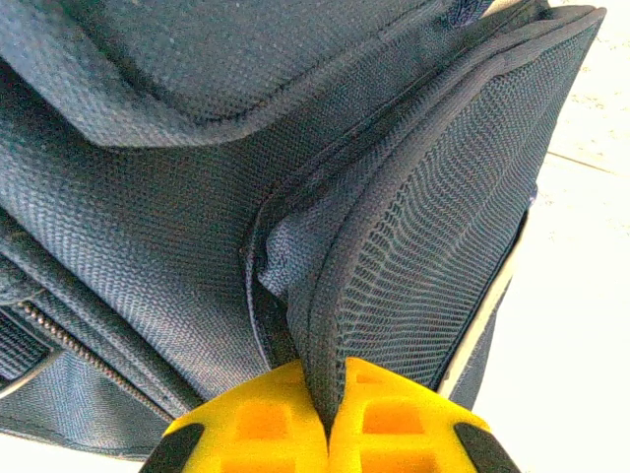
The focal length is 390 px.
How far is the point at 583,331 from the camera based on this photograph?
58.4 centimetres

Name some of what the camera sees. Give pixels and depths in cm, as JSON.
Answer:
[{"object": "bag", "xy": [148, 197], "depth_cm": 7.7}]

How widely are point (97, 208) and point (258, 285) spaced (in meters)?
0.040

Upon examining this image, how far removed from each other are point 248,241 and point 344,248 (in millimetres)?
28

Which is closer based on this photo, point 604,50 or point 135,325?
point 135,325

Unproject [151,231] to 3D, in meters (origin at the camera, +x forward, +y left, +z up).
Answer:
(0.078, 0.034, 0.001)

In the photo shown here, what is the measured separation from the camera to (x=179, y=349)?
0.095m

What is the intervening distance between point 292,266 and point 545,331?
64.4cm

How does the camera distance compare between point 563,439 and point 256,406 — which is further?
point 563,439

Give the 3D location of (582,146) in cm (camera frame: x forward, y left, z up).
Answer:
(62.9, -43.2, 14.9)

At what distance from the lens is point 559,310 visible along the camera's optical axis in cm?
60.5

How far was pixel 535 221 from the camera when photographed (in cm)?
66.9

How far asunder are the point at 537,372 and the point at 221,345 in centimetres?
63.1

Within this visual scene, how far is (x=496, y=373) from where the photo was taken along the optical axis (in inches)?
23.74

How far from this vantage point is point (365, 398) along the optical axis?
0.232ft

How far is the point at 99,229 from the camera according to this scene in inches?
2.85

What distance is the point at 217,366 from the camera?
0.100m
